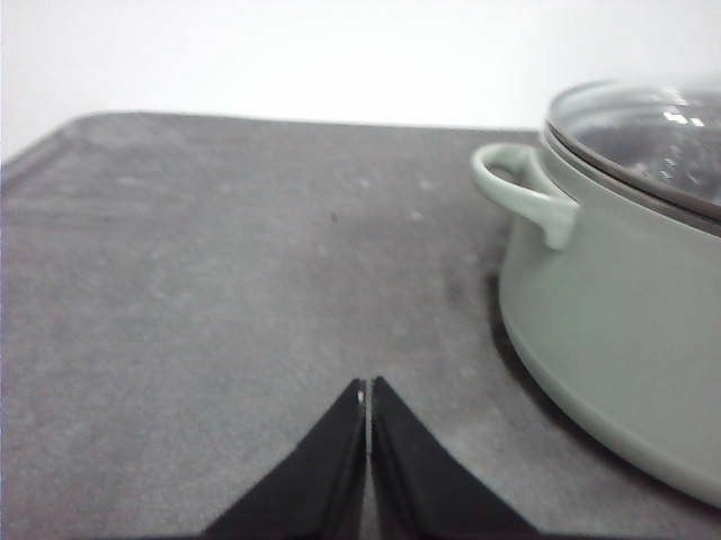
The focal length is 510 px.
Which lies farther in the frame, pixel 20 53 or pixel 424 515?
pixel 20 53

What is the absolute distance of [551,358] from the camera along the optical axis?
25.6 cm

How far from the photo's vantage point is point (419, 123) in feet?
2.376

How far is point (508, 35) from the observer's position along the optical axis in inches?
26.19

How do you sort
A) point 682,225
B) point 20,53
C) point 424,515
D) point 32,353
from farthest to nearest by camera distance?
point 20,53 > point 32,353 > point 682,225 > point 424,515

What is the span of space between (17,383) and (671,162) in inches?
16.58

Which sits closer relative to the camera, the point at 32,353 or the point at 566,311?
the point at 566,311

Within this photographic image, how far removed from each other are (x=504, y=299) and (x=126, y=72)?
61.0cm

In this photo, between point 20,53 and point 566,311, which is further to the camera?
point 20,53

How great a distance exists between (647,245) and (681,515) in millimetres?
133

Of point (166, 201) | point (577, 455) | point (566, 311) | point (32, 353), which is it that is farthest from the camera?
point (166, 201)

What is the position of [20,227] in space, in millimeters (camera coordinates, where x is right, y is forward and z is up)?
(-296, 429, 35)

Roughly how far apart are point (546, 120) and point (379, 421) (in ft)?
0.722

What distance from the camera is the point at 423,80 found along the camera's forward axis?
693 mm

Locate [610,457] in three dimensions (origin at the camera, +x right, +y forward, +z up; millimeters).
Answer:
(120, 262, -96)

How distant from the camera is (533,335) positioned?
0.266 meters

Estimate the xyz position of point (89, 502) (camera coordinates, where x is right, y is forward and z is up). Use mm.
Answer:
(-127, 228, -104)

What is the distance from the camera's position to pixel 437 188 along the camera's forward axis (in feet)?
1.790

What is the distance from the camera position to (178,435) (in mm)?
261

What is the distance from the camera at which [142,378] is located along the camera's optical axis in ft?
0.961

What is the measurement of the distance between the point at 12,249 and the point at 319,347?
268mm

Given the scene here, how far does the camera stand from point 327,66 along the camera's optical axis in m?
0.680

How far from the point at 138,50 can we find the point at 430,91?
0.384 meters
